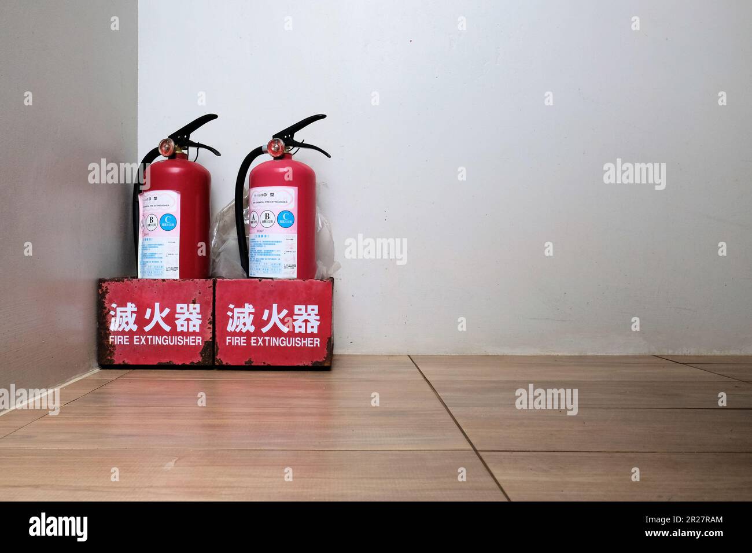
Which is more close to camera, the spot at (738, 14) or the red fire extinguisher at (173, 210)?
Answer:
the red fire extinguisher at (173, 210)
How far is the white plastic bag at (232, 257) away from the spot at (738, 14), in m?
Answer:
around 1.231 m
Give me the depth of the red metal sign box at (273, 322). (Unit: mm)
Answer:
around 1182 mm
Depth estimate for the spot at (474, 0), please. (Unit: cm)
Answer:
around 137.7 cm
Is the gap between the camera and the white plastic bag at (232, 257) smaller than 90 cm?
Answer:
nope
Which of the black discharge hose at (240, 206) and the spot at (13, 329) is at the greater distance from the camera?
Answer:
the black discharge hose at (240, 206)
